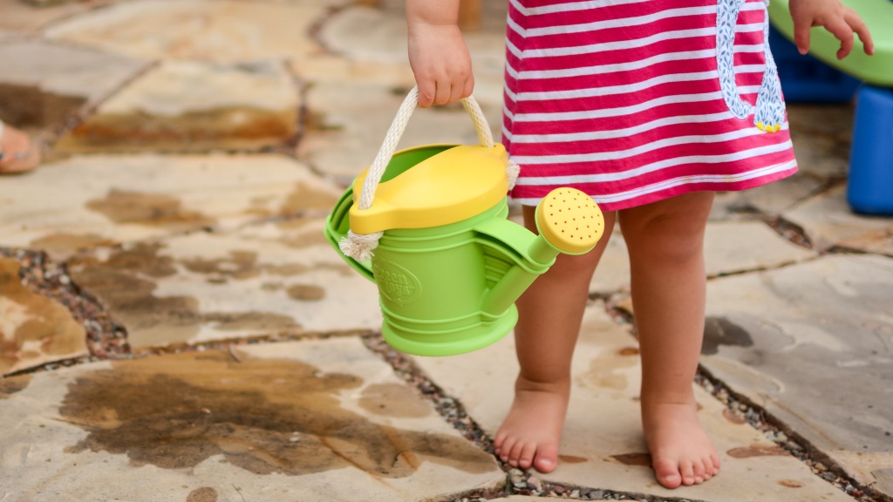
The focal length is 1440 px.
Checking: how far is the yellow watering can lid from my camera right now in centimeters? -> It's 116.9cm away.
Figure out the length of the yellow watering can lid. [centimeters] -> That's around 13.6cm.
Ignore everything else; how wide is the green watering can in centimeters? -> About 21.4cm.
Depth of the green watering can from the viewer in centimeters? -> That's 117.9cm.
What is the direct line distance between the green watering can @ column 451, row 239 and the yellow watering can lid @ column 434, row 190 in centimeters? -> It's about 4.3cm.
